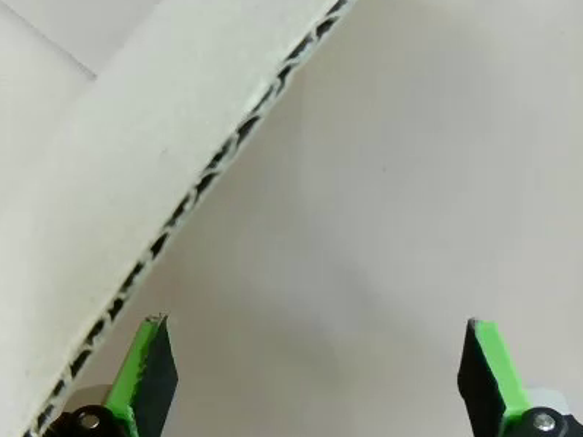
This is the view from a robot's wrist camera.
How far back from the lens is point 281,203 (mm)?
Approximately 258 mm.
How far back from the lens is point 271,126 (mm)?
Approximately 261 mm.
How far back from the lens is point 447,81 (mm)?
Approximately 274 mm.
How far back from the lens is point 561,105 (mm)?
Approximately 282 mm.
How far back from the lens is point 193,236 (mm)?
Approximately 251 mm.
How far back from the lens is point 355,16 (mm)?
Approximately 271 mm.
